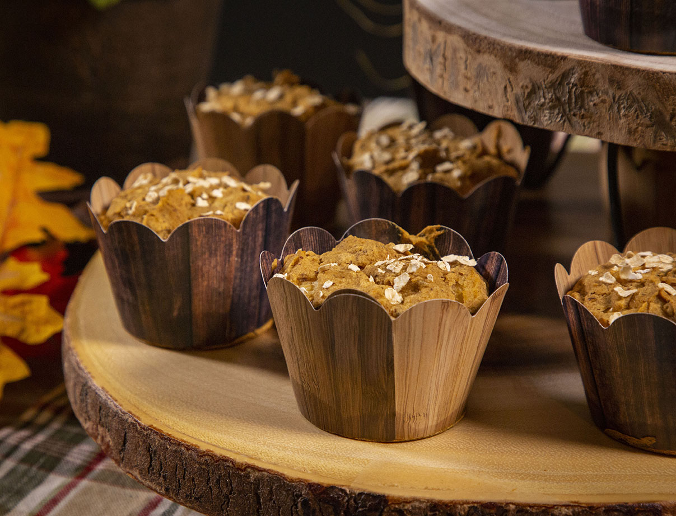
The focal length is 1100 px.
The breadth of the scalloped wooden cupcake wrapper at pixel (382,348) is about 6.9cm.
By my estimate, the scalloped rim of cup at pixel (368,296) is 33.4cm from the camera.
Measured from the camera, the yellow leaf at pixel (51,177) is 47.9cm away.
Depth comparison of the black metal stand leg at pixel (615,198) and the scalloped wooden cupcake wrapper at pixel (382,348): the farther is the black metal stand leg.
